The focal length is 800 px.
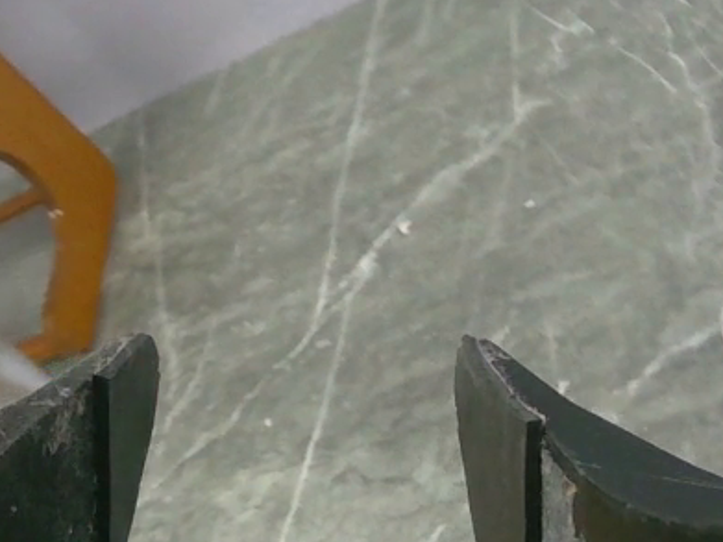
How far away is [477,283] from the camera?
0.439 metres

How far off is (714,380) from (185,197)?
15.61 inches

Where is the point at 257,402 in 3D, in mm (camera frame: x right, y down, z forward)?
(-60, 76, 463)

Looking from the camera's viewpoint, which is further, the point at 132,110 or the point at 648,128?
the point at 132,110

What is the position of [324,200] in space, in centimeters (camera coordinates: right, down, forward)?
(-2.5, -4.7, 53.4)

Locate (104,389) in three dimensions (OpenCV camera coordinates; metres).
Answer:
(-0.038, 0.017, 0.117)

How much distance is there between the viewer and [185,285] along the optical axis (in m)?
0.548

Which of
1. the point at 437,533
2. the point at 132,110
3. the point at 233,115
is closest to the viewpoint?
the point at 437,533

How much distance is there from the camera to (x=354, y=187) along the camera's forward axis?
0.526 metres

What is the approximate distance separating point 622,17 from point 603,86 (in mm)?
59

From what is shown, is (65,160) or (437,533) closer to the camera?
(437,533)

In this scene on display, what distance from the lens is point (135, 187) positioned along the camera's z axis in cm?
64.3

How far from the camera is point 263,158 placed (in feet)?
1.938

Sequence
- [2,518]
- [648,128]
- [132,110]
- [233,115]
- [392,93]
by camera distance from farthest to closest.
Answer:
1. [132,110]
2. [233,115]
3. [392,93]
4. [648,128]
5. [2,518]

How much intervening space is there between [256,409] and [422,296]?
11.5 centimetres

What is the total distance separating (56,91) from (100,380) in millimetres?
654

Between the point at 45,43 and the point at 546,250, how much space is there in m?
0.471

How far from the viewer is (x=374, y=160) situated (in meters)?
0.533

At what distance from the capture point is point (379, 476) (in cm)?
40.0

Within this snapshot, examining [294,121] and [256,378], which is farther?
[294,121]

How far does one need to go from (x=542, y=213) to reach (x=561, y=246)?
2.7 centimetres

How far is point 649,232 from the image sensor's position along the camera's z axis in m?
0.410

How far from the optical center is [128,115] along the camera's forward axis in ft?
2.356
